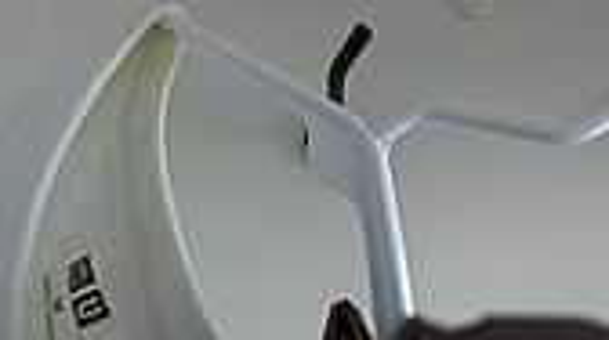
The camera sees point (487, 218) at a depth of 28.0 centimetres.
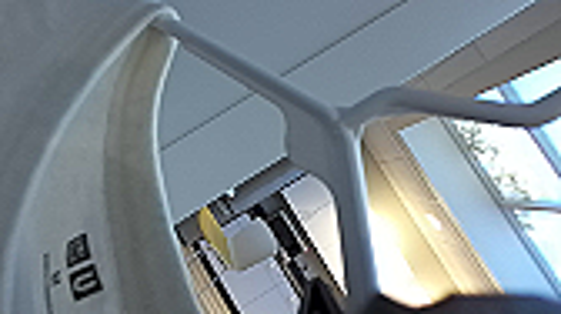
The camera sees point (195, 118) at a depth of 41.6 centimetres.
